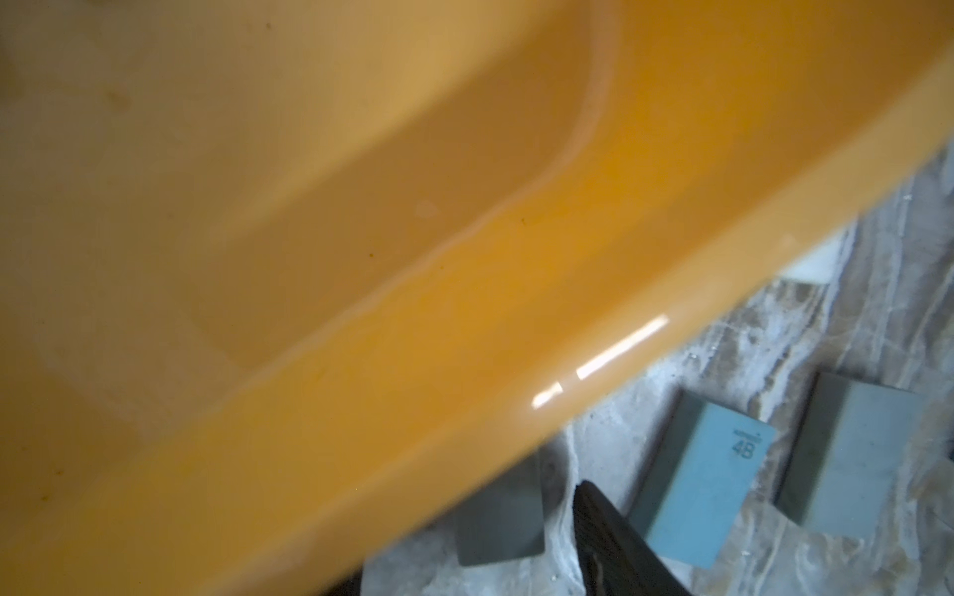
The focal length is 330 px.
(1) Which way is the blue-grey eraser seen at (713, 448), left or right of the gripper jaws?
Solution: right
